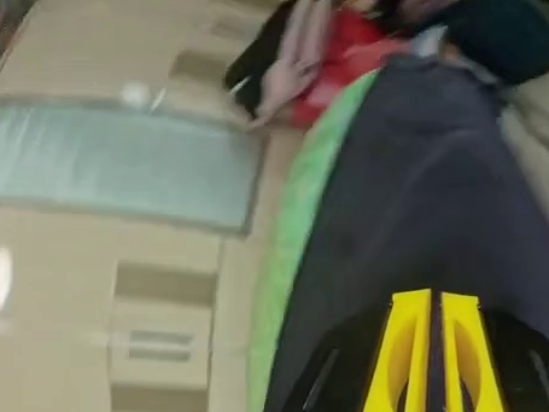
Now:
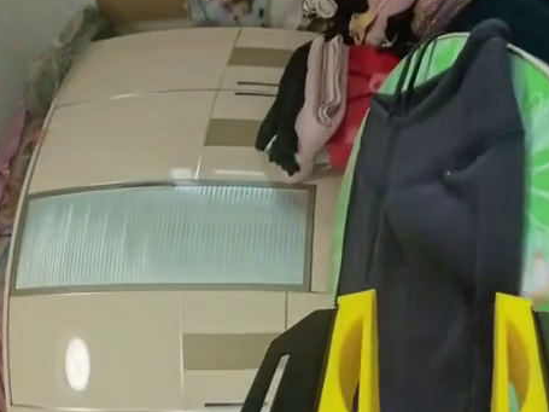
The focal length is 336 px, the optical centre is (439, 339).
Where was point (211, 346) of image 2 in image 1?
[144, 277]
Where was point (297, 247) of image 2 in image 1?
[241, 192]
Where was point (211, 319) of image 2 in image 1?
[147, 250]
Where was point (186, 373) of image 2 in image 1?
[115, 302]
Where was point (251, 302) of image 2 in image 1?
[188, 239]
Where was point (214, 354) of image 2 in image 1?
[145, 286]
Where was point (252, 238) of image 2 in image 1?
[199, 176]
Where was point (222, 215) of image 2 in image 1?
[174, 148]
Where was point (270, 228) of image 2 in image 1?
[218, 170]
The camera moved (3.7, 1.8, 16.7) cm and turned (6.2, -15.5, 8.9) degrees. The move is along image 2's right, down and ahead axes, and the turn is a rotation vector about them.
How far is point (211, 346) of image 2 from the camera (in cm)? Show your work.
In image 1: (144, 277)
Lens distortion: too large to triangulate
Depth by eye ≈ 129.8 cm
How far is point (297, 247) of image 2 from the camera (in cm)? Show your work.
In image 1: (241, 192)
Lens distortion: too large to triangulate
Depth by eye ≈ 144.1 cm
